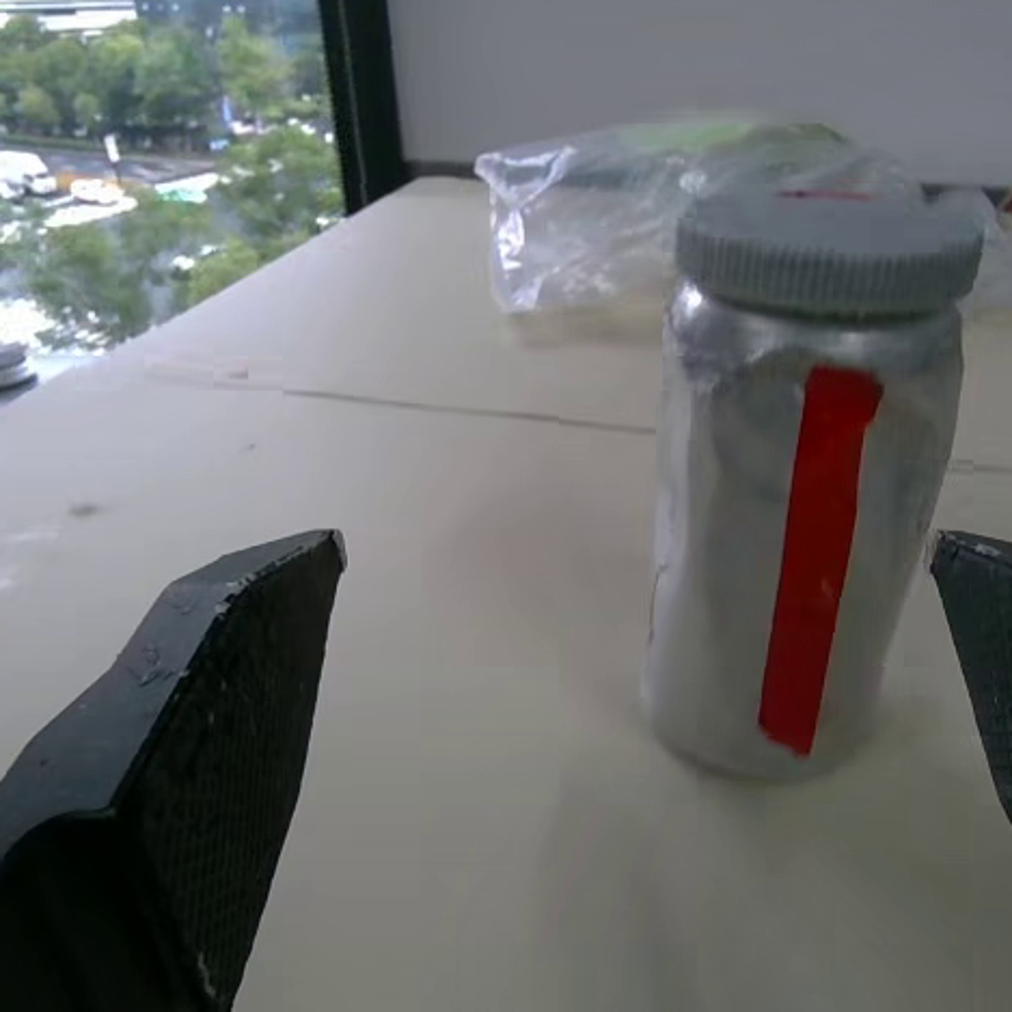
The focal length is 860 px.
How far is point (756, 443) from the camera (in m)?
0.134
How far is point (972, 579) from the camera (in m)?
0.094
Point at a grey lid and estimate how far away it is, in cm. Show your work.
Position in the image: (762, 247)
Edge pixels: (676, 241), (977, 267)
Apparent span = sqrt((977 - 676)^2 + (267 - 241)^2) = 302 px
Physical span ≈ 4.4 cm
Distance from the camera = focal length * physical span / apparent span = 860 * 4.4 / 302 = 12.5 cm
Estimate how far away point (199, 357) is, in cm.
34.7
